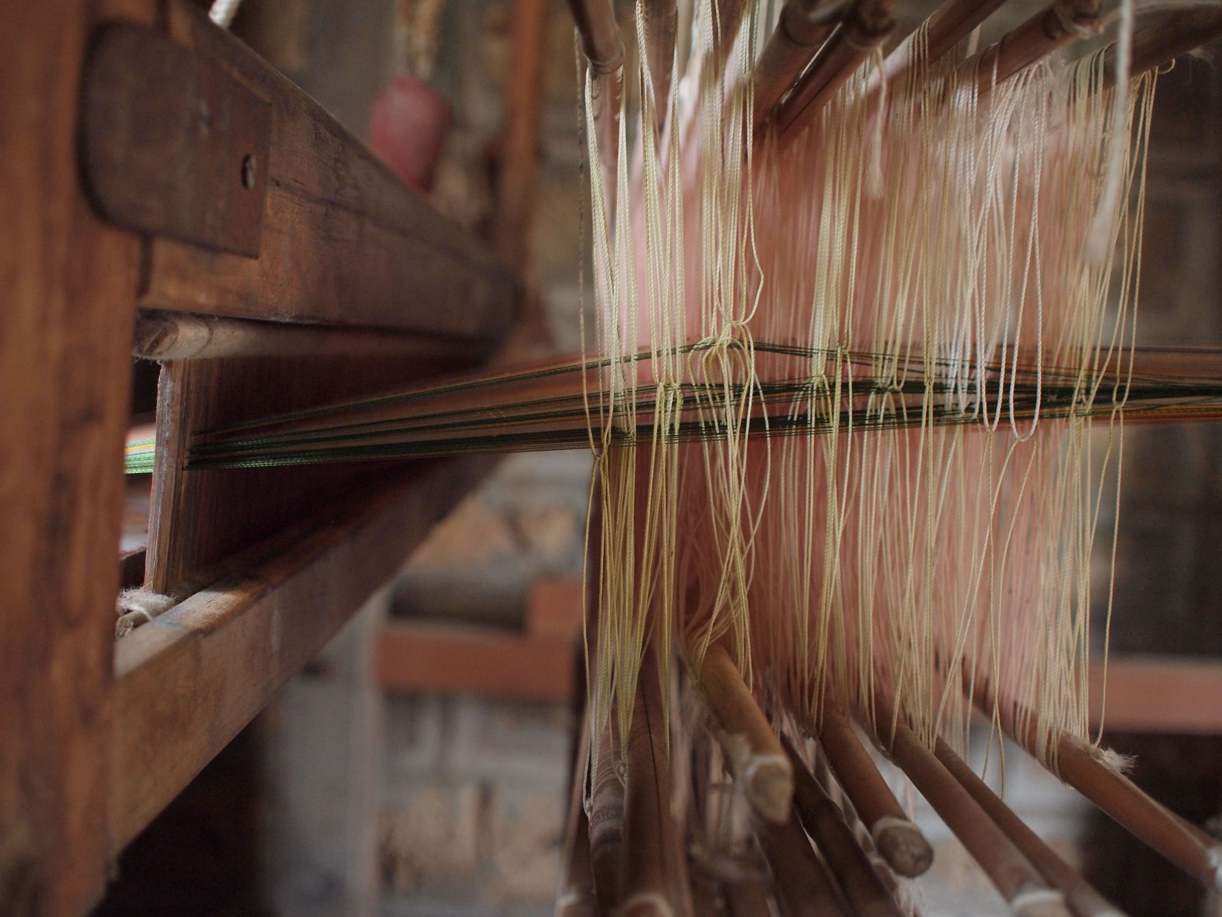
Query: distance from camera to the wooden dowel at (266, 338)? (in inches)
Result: 28.3 inches
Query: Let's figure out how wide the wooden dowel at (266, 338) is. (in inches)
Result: 0.8 inches
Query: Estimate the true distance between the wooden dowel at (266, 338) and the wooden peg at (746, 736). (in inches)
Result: 15.6 inches
